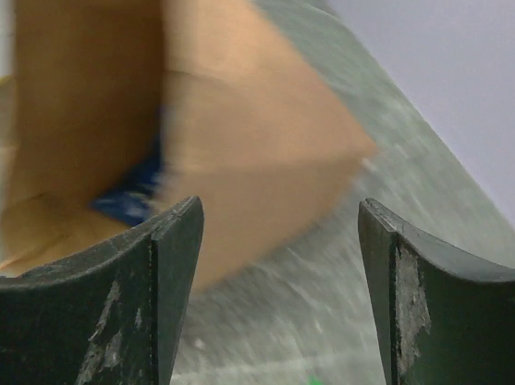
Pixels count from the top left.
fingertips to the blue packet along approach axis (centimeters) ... 11.9
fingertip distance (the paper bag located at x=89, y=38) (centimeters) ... 27.0
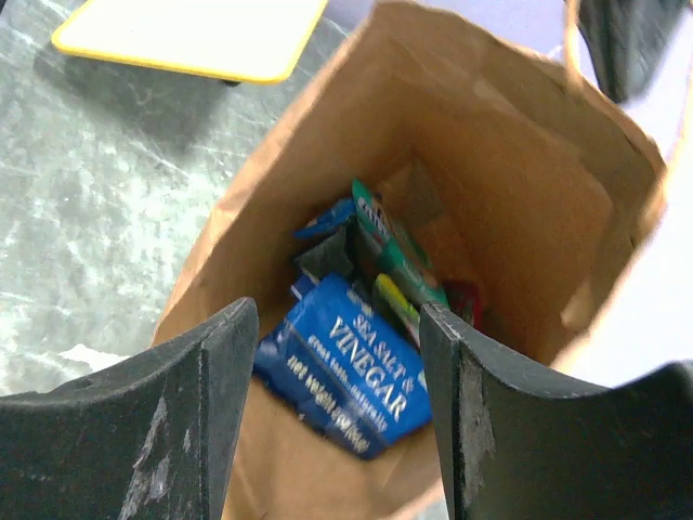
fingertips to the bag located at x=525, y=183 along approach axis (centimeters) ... 12.6
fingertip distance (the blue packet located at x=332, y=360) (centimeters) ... 16.5
